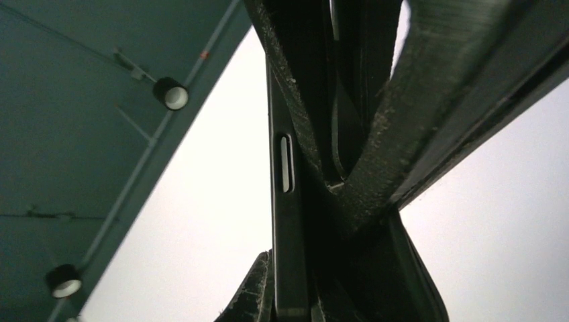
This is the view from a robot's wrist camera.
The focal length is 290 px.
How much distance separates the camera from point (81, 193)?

1.14 m

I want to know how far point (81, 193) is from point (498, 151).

1.34 m

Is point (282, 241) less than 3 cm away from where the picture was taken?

nope

